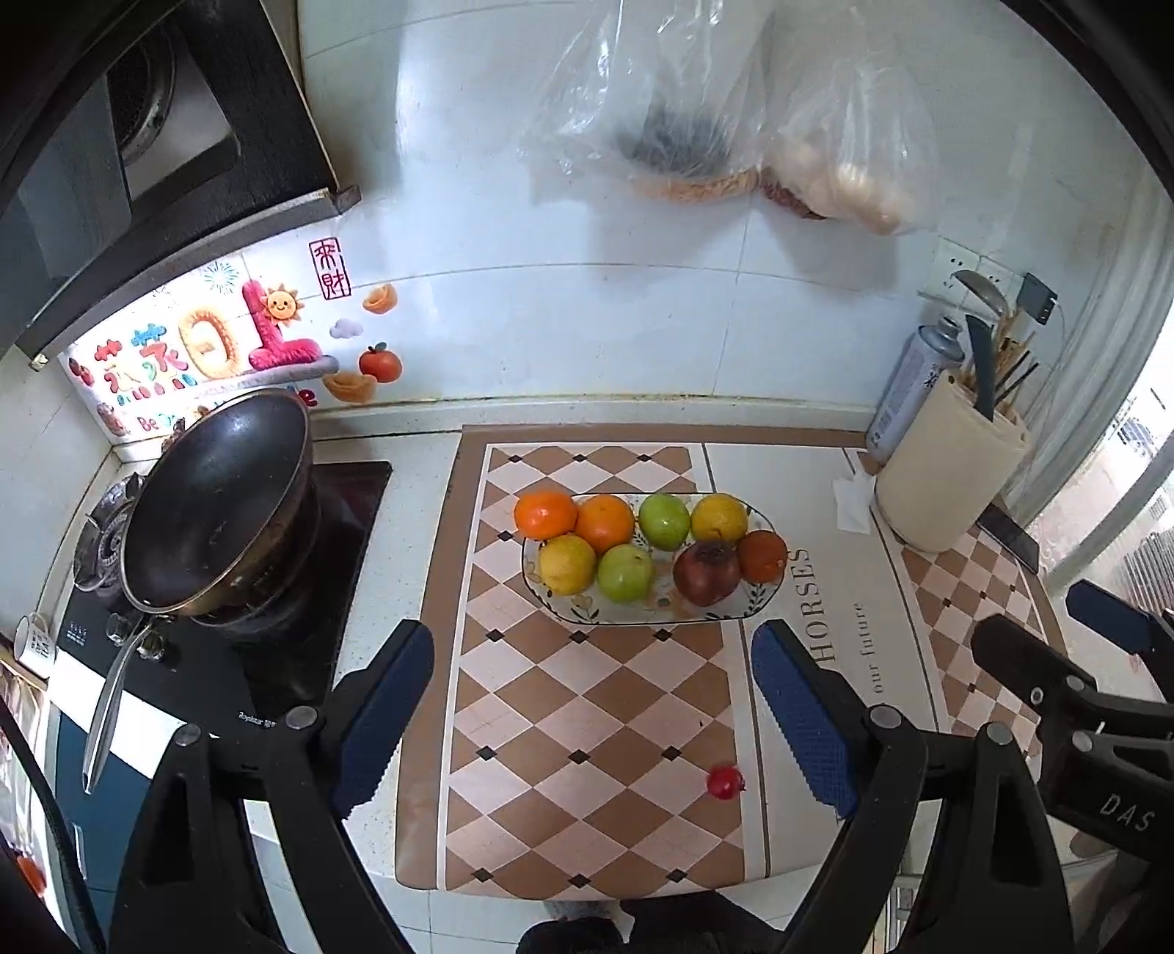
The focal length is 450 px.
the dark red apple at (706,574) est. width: 6.5 cm
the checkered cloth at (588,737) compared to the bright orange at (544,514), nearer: the checkered cloth
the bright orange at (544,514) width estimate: 6.2 cm
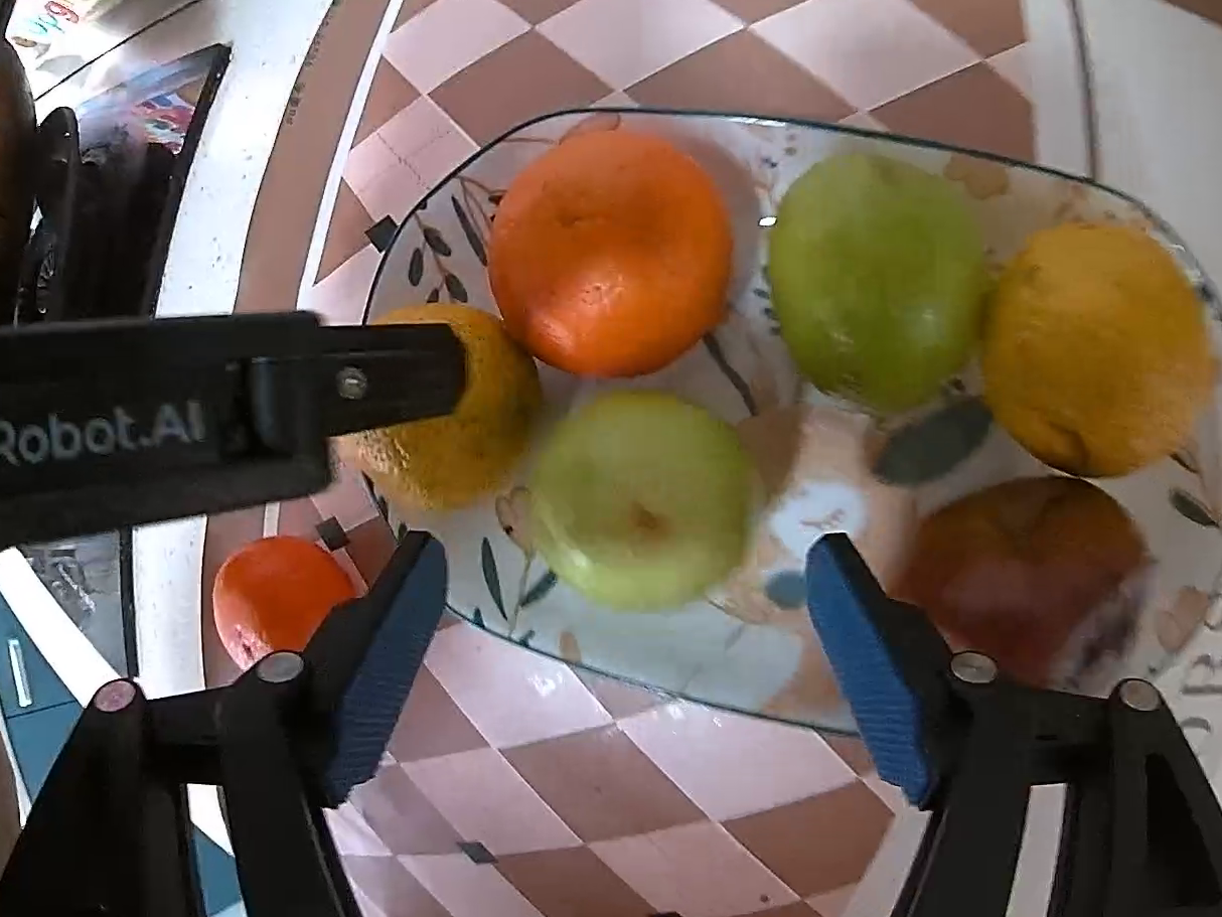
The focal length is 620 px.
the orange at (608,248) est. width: 5.9 cm
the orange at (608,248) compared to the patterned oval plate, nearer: the orange
